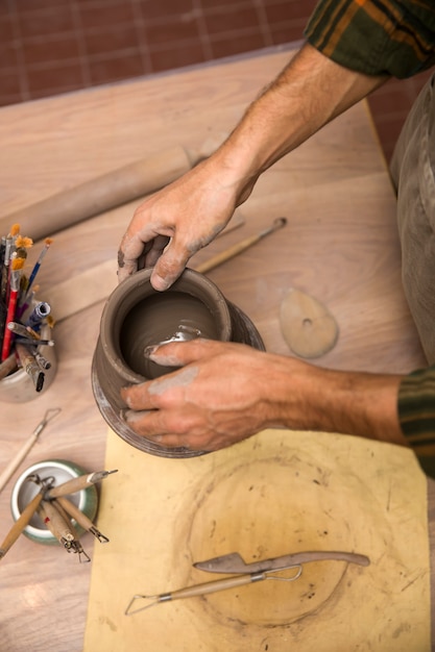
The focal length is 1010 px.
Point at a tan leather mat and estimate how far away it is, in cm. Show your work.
Location: (260, 527)
Edge pixels: (94, 552), (426, 540)
Apparent size = √((426 − 94)² + (552 − 540)²) = 332 px
True size ≈ 38.7 cm
Depth = focal length × true size / apparent size = 1010 × 38.7 / 332 = 117.7 cm
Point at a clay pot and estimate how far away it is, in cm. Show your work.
Location: (154, 327)
Edge pixels: (98, 406), (209, 279)
Apparent size = √((209 − 98)² + (406 − 279)²) = 169 px
True size ≈ 18.1 cm
Depth = focal length × true size / apparent size = 1010 × 18.1 / 169 = 108.2 cm
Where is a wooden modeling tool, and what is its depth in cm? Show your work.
Location: (240, 247)
Edge pixels: (197, 271), (286, 219)
Apparent size = √((286 − 197)² + (271 − 219)²) = 103 px
True size ≈ 13.0 cm
Depth = focal length × true size / apparent size = 1010 × 13.0 / 103 = 127.5 cm
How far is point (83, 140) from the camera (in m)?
1.324
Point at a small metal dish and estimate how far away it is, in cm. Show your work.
Location: (32, 490)
Edge pixels: (13, 517), (86, 472)
Apparent size = √((86 − 13)² + (517 − 472)²) = 86 px
True size ≈ 9.8 cm
Depth = focal length × true size / apparent size = 1010 × 9.8 / 86 = 115.1 cm
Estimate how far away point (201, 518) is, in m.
1.177
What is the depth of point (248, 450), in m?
1.211
